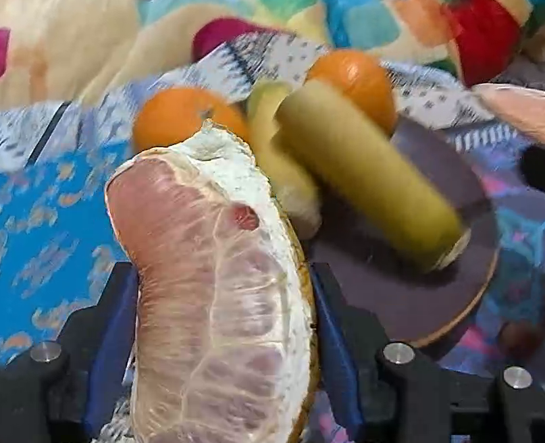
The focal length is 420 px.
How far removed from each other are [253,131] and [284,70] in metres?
0.183

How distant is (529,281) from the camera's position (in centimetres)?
21.6

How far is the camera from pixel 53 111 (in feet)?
1.132

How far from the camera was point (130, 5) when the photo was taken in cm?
44.2

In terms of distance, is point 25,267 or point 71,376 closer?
point 71,376

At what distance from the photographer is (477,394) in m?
0.073

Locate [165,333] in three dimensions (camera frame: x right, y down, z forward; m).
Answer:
(-0.028, 0.030, 0.105)

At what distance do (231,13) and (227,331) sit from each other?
0.395 m

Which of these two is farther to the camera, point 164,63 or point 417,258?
point 164,63

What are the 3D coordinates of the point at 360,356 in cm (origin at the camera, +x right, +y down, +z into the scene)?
(1.9, 2.9, 8.4)

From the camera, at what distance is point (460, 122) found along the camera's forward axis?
303 mm

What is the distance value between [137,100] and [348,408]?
358 millimetres

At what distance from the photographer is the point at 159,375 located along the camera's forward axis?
10.2 centimetres

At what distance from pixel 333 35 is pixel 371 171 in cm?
37.9

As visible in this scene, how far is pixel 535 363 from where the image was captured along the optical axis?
18.0 cm

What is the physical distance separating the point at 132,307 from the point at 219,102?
4.92 inches

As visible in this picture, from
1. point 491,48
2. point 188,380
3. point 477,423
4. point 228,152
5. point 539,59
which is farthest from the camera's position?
point 539,59

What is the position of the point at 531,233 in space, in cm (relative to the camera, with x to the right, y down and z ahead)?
(17.4, 1.3, 24.0)

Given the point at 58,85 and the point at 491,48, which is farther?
the point at 491,48

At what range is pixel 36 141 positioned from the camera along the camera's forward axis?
0.330 metres

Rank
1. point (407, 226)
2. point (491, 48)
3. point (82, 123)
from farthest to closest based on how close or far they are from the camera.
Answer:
point (491, 48)
point (82, 123)
point (407, 226)

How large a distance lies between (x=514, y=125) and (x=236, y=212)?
0.141 metres

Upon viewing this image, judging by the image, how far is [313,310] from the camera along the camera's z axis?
0.106 metres
